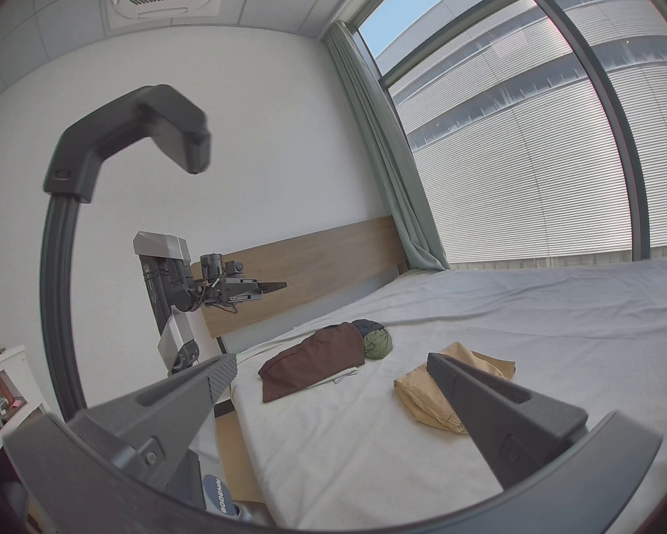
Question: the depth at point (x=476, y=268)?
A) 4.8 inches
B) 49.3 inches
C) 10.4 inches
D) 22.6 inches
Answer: B

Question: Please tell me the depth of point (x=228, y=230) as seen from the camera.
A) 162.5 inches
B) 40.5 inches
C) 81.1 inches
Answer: B

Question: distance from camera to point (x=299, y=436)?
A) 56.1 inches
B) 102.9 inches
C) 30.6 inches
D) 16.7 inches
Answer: D

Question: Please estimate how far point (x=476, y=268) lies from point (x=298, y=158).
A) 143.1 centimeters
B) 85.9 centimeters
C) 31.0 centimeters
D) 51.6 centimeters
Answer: A

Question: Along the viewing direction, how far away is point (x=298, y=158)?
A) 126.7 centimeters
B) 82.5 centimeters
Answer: A

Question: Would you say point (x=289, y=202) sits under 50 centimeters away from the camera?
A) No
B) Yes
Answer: A

